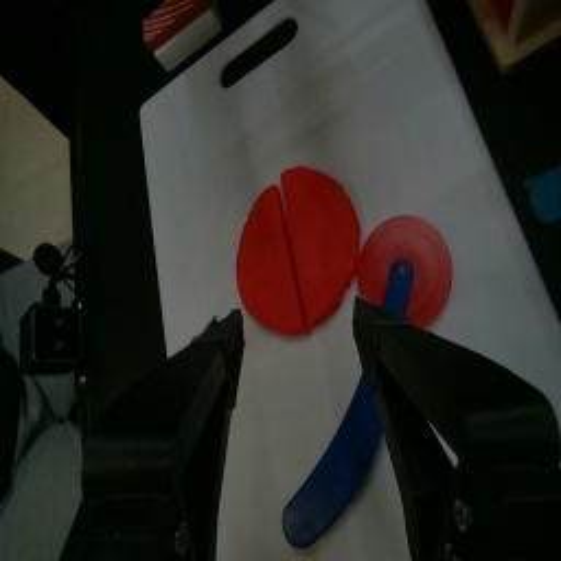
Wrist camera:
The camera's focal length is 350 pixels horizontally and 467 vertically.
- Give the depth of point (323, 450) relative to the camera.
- Roughly 23.0 centimeters.
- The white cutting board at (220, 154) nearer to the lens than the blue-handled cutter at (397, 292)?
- Nope.
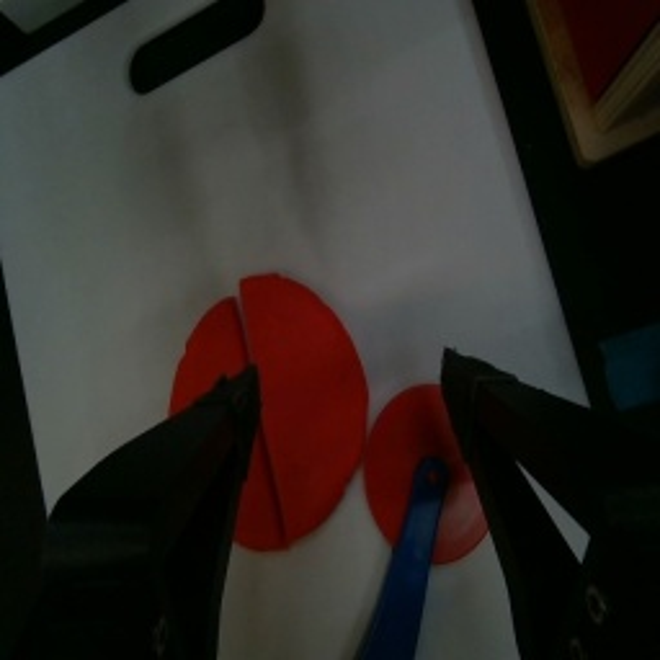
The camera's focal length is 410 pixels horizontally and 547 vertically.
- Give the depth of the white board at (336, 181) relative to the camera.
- Roughly 20.1 centimeters.
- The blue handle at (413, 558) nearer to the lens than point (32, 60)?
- Yep.
